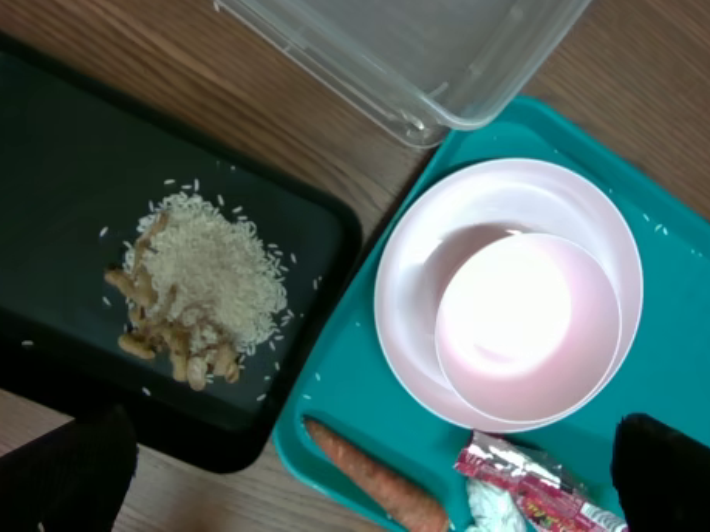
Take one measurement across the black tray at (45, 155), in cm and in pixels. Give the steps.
Real size ≈ 18.9 cm
Edges: (11, 391), (151, 110)
Apparent size = √((151 − 11)² + (391 − 110)²) = 314 px
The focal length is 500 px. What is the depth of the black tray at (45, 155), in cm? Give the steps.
Distance = focal length × real size ÷ apparent size = 500 × 18.9 ÷ 314 = 30.1 cm
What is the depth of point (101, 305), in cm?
32.8
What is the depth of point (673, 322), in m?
0.38
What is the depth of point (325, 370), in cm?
35.0
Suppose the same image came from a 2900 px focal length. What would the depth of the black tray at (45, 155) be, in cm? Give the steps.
Distance = focal length × real size ÷ apparent size = 2900 × 18.9 ÷ 314 = 174.6 cm
